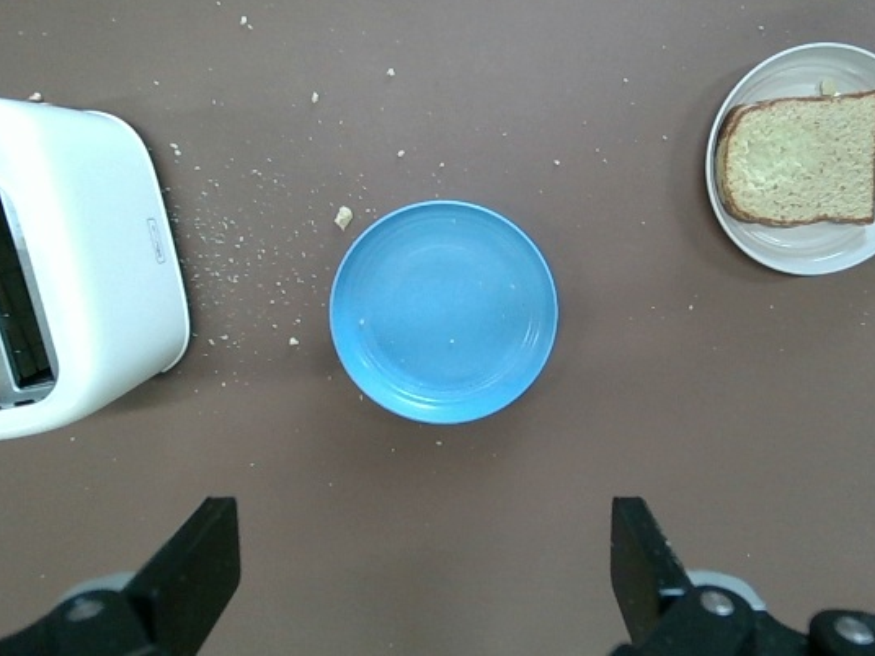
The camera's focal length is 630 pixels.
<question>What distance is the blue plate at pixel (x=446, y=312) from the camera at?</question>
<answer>56.9 centimeters</answer>
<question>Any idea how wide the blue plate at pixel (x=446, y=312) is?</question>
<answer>19.8 centimeters</answer>
